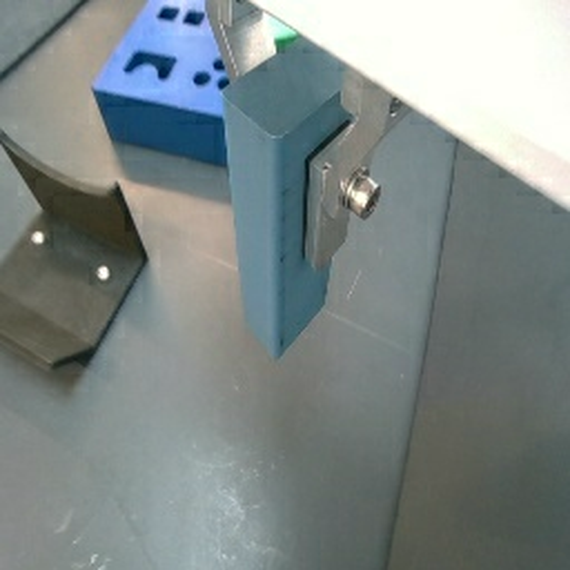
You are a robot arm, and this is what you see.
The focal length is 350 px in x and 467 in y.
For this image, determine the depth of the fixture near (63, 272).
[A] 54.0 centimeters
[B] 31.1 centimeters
[B] 31.1 centimeters
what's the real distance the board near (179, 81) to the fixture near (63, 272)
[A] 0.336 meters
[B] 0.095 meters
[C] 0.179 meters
[C] 0.179 meters
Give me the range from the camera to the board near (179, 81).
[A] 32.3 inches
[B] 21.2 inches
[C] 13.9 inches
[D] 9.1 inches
[C] 13.9 inches
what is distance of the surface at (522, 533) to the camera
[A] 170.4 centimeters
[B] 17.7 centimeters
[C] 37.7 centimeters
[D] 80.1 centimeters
[B] 17.7 centimeters
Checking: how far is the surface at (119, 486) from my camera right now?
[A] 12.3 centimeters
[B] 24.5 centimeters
[B] 24.5 centimeters
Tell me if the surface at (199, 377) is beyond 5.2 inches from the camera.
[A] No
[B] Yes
[B] Yes
